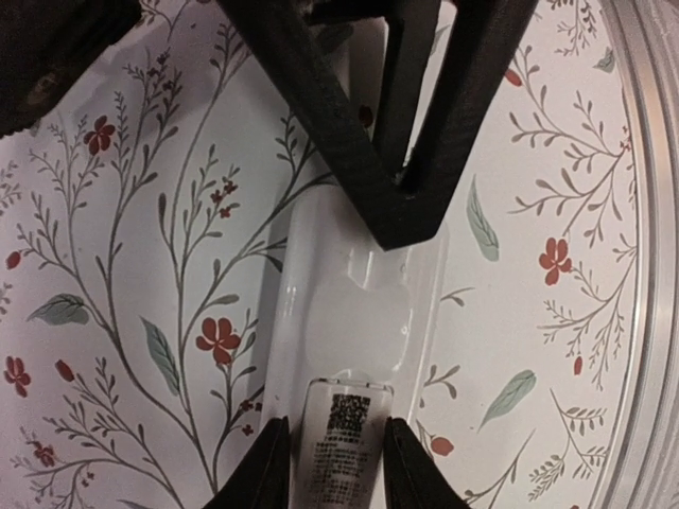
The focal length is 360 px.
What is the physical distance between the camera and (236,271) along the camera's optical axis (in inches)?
4.54

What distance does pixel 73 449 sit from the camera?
104mm

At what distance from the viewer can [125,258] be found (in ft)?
0.365

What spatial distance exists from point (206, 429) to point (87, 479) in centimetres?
6.6

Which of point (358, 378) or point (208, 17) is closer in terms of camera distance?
point (358, 378)

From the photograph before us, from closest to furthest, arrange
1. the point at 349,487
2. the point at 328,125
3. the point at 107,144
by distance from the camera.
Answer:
the point at 328,125, the point at 349,487, the point at 107,144

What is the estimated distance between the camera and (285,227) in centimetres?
11.8

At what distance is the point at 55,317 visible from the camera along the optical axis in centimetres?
10.7

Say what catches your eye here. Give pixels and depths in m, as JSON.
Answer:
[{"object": "printed label", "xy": [340, 439], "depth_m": 0.092}]

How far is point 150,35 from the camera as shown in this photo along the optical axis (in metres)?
0.115

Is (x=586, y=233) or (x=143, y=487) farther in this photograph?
(x=586, y=233)

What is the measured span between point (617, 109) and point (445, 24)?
0.336ft

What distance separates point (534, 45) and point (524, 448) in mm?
181

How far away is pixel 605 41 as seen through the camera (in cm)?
14.1

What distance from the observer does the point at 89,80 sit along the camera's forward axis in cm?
11.1

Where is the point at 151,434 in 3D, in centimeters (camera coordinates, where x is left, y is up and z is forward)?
(6.8, -6.8, 10.9)

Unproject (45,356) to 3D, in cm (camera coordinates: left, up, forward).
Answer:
(11.4, -4.2, 10.5)

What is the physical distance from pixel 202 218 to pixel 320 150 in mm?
61
